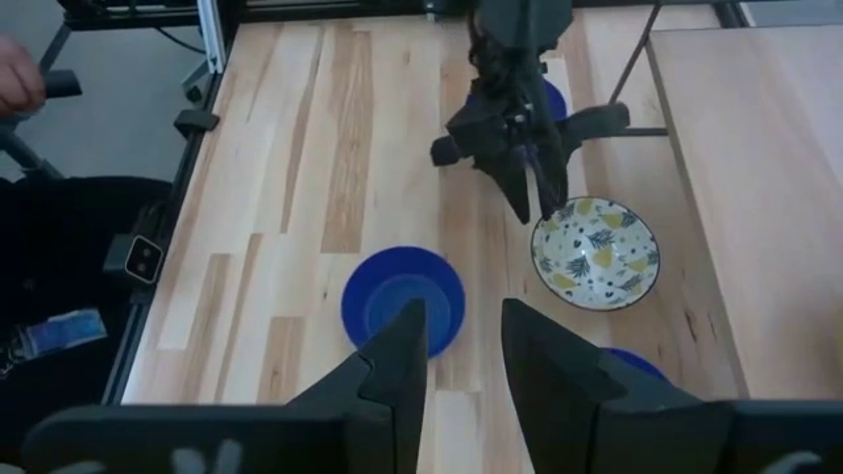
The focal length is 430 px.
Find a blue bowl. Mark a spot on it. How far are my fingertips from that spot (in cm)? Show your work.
Where the fingertips would meet: pixel (465, 311), depth: about 10.9 cm
Blue bowl: pixel (405, 274), depth: about 45.3 cm
Forward = object depth - fingertip depth = 45.3 - 10.9 = 34.4 cm
Right of the fingertips: about -3.0 cm
Down from the fingertips: about 1.9 cm
Distance = sqrt(forward^2 + right^2 + down^2) = sqrt(34.4^2 + (-3.0)^2 + 1.9^2) = 34.6 cm
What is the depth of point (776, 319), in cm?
27.6
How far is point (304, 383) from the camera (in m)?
0.417
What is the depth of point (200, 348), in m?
0.440
